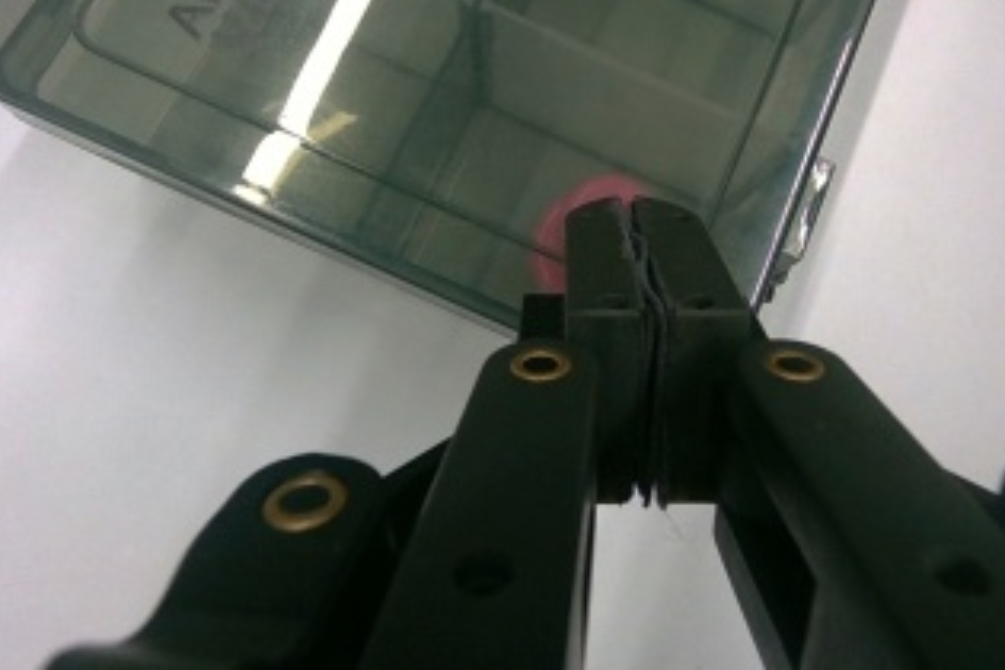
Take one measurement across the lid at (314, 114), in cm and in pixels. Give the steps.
Physical span ≈ 13.2 cm
Edges: (30, 114), (824, 114)
Span in pixels = 824 − 30 = 794 px
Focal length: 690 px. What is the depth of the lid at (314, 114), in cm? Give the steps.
Depth = focal length × physical span / span in pixels = 690 × 13.2 / 794 = 11.5 cm
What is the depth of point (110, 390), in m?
0.142
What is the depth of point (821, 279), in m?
0.162
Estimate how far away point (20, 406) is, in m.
0.139
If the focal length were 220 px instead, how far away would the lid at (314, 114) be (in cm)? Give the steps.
Depth = focal length × physical span / span in pixels = 220 × 13.2 / 794 = 3.7 cm
